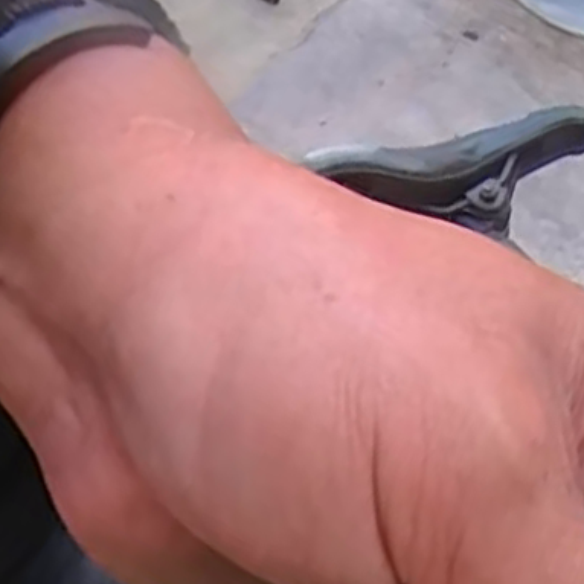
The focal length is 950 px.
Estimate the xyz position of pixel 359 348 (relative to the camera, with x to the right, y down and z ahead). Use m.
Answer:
(0.009, 0.007, 0.122)

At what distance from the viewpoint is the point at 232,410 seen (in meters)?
0.122

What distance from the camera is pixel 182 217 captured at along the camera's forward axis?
14.0cm

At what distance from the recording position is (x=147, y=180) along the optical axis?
0.145 m

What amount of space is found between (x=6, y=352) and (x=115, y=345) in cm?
3.0

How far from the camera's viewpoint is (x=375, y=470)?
116 millimetres

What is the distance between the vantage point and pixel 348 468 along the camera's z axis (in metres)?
0.117

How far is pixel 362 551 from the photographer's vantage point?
0.388 ft

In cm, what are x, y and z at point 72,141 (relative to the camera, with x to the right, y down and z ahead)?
(-3.3, -2.2, 15.0)

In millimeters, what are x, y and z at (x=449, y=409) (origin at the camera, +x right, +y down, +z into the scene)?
(20, 15, 117)

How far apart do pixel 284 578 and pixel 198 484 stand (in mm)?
18

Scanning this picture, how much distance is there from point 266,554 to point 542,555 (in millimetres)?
36

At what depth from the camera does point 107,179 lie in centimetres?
14.7

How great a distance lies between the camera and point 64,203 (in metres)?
0.147

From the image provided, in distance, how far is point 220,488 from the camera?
0.405 feet
